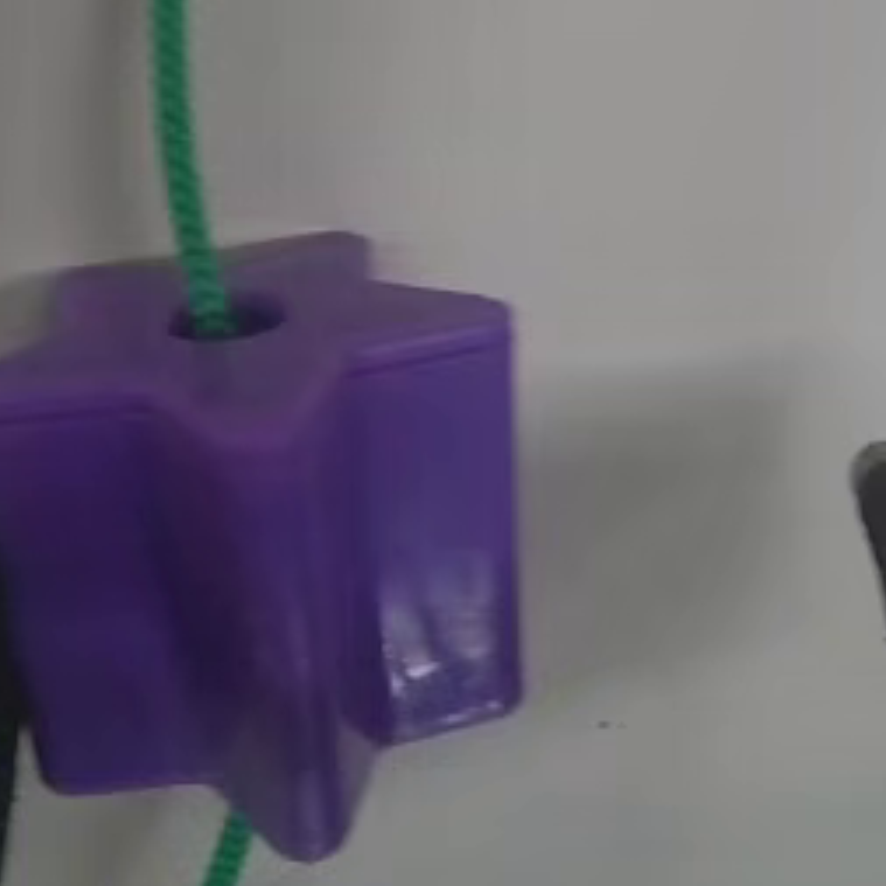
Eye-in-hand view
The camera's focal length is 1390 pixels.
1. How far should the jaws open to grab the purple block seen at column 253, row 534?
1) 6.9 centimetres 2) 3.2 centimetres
2
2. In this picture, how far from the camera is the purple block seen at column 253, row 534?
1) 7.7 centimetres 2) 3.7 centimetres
1
